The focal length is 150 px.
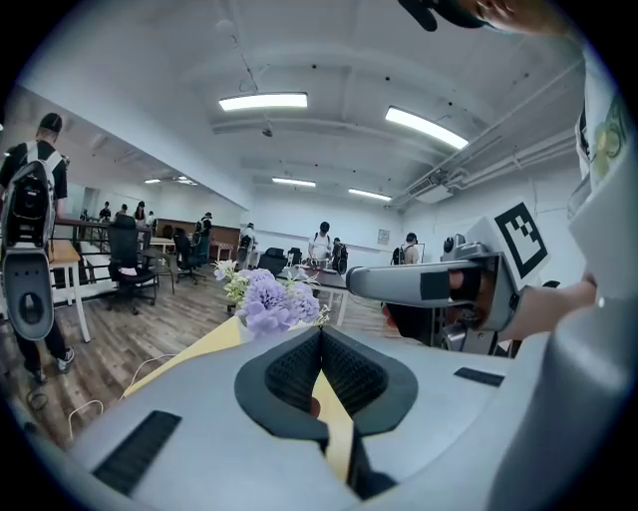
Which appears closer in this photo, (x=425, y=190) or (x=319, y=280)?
(x=319, y=280)

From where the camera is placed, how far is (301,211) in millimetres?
5887

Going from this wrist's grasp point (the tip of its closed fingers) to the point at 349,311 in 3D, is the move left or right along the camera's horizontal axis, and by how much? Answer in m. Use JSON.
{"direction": "right", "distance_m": 0.684}

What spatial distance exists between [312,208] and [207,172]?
12.525 ft

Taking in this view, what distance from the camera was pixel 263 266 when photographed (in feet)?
8.06

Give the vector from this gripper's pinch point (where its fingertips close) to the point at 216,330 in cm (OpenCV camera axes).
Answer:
(-42.3, 26.7, 40.4)

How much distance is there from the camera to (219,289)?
285.9cm

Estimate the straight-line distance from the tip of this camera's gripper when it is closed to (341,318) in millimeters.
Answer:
1825

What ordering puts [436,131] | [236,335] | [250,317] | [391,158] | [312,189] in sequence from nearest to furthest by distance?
[250,317] < [236,335] < [436,131] < [391,158] < [312,189]

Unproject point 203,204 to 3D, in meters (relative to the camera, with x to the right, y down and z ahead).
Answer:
(-5.151, -2.208, 5.724)

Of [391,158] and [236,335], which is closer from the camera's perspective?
[236,335]

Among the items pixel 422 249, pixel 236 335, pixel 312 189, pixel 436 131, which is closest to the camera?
pixel 236 335

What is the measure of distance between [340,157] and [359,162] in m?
0.56

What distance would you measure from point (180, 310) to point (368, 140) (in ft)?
15.40

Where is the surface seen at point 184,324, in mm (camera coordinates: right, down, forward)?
(-1664, 902, 1425)

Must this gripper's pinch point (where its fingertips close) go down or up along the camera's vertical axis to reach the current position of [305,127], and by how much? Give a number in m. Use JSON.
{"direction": "up", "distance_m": 2.847}

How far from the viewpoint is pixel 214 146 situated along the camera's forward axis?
2.98 m

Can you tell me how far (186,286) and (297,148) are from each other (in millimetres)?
4302

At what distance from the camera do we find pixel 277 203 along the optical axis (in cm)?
588.5

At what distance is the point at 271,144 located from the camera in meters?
3.50

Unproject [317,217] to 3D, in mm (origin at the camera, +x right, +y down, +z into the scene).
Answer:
(-19, -1419, 5883)

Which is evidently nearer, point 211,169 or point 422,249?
point 211,169

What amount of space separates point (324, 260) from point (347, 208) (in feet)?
11.88

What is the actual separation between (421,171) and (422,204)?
5.059ft

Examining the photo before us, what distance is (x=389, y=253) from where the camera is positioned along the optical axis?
586.4 cm

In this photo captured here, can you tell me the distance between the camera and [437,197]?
348.5 centimetres

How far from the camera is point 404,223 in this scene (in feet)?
18.68
